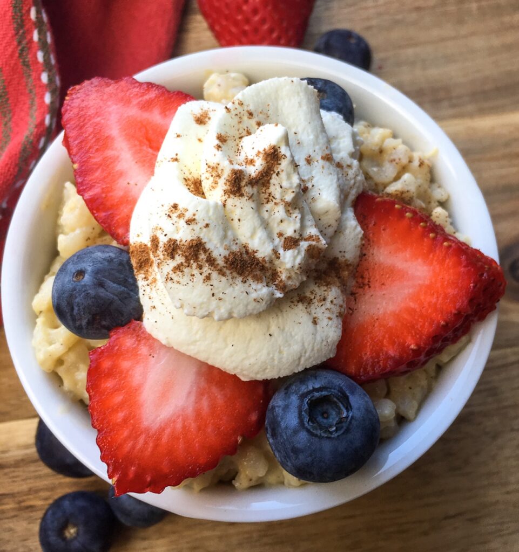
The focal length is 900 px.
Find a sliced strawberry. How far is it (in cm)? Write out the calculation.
Position in the image: (410, 292)
Edge pixels: (368, 380), (440, 226)
Size in pixels = √((440 - 368)² + (380 - 226)²) = 170 px
Physical size ≈ 2.7 cm
Distance from the camera = focal length × physical size / size in pixels = 900 × 2.7 / 170 = 14.3 cm
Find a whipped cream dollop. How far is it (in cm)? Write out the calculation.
Position in the image: (249, 230)
Edge pixels: (231, 371), (271, 80)
Size in pixels = √((271 - 231)² + (371 - 80)²) = 294 px
Physical size ≈ 4.5 cm
Distance from the camera = focal length × physical size / size in pixels = 900 × 4.5 / 294 = 13.8 cm
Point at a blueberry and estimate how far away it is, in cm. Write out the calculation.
Position in the image: (321, 426)
Edge pixels: (278, 390), (364, 462)
Size in pixels = √((364 - 278)² + (462 - 390)²) = 112 px
Physical size ≈ 1.7 cm
Distance from the camera = focal length × physical size / size in pixels = 900 × 1.7 / 112 = 13.7 cm
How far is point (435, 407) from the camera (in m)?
0.15
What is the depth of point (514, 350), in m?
0.18
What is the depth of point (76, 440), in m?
0.15
